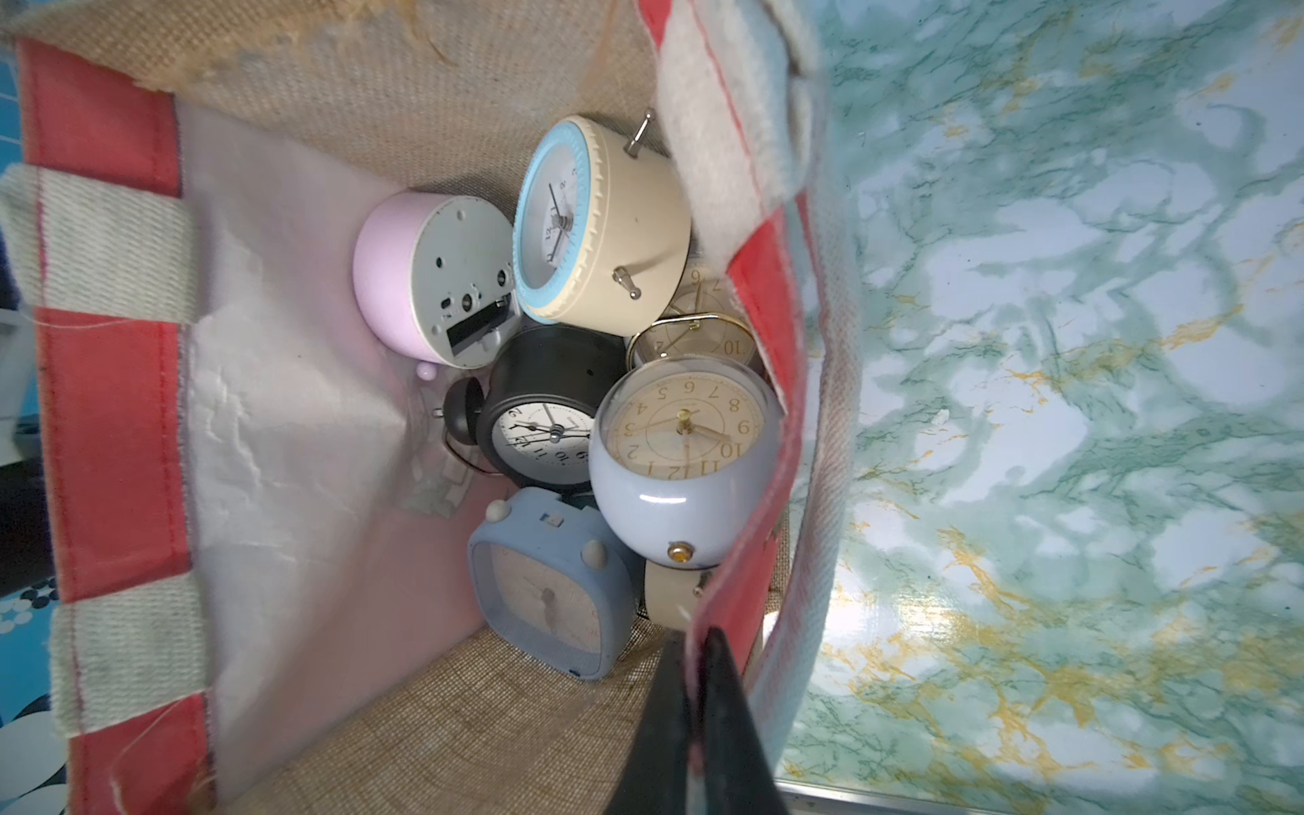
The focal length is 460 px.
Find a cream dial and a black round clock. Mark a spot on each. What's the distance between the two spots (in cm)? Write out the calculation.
Cream dial: at (690, 422), depth ≈ 19.1 cm
Black round clock: at (559, 366), depth ≈ 23.2 cm
Offset in the image plane ≈ 6.9 cm
Depth offset = 23.2 − 19.1 = 4.1 cm
Distance = √(offset in the image plane² + depth offset²) = √(6.9² + 4.1²) = 8.0 cm
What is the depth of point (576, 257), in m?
0.18
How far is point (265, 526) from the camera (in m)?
0.18
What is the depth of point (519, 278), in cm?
21.7
